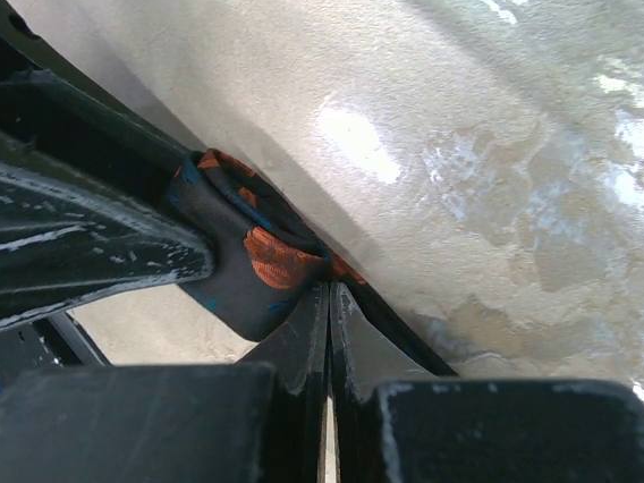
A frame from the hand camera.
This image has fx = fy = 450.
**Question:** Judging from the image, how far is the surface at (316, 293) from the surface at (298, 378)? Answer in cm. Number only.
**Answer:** 6

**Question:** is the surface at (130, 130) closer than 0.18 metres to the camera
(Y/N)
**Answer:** Y

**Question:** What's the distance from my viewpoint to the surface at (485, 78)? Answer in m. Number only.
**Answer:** 0.12

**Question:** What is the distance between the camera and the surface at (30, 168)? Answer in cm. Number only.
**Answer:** 11

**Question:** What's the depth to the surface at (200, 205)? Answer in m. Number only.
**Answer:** 0.14

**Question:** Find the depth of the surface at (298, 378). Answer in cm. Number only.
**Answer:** 7

